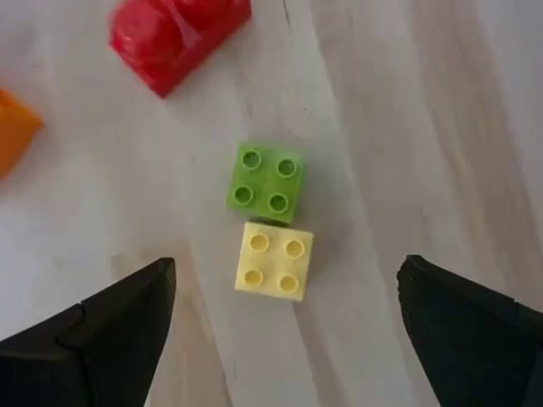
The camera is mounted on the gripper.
> With pixel x growing to the right, is the red block located at x=166, y=32's x-coordinate larger or smaller than the gripper's in the camera image?
A. smaller B. larger
A.
> In the camera image, does the red block located at x=166, y=32 fail to be on the gripper's right?
A. yes B. no
A.
